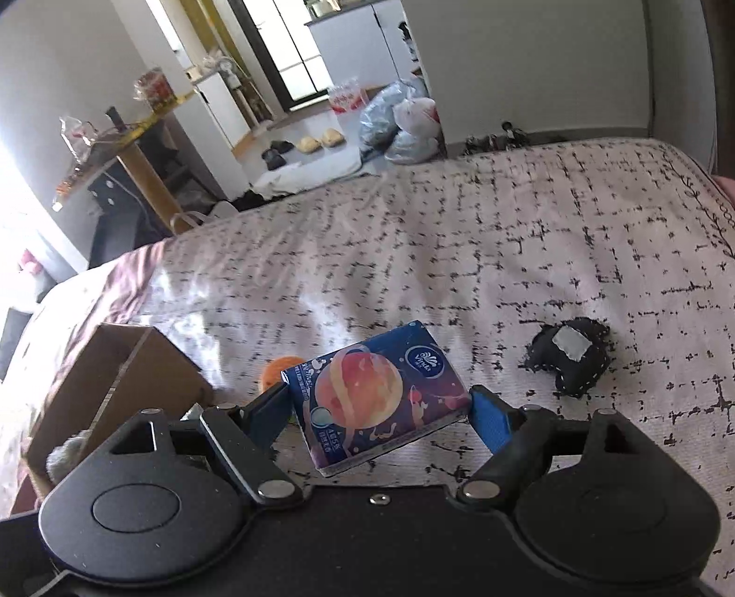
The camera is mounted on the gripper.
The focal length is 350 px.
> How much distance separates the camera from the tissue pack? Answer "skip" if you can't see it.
4.8 in
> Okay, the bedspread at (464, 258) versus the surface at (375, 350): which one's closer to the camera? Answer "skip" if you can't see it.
The surface at (375, 350)
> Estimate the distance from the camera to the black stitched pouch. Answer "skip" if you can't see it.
7.4 in
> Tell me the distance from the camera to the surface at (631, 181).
10.7 in
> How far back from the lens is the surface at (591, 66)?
33.7 in
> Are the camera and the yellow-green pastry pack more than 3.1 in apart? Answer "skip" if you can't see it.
skip
